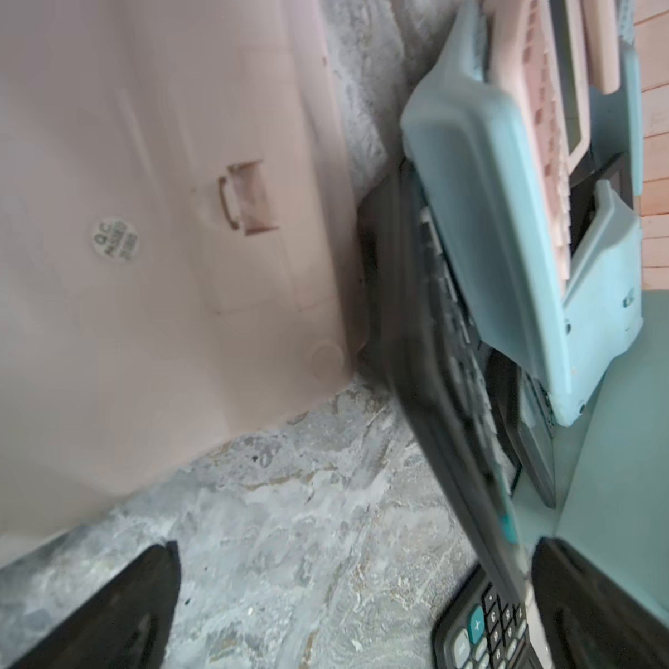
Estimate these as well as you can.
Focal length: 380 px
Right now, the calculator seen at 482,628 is 25 cm from the gripper tips.
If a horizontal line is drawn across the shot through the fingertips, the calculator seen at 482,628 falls below it.
